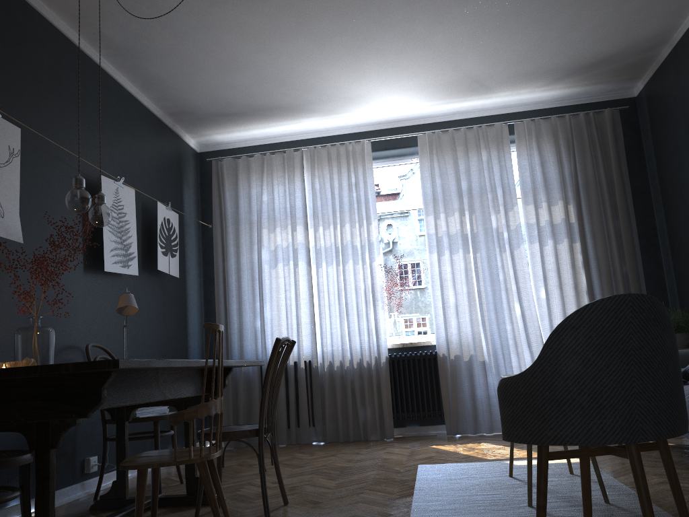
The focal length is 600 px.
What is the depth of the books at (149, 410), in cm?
366.9
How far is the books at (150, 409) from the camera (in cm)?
367.8
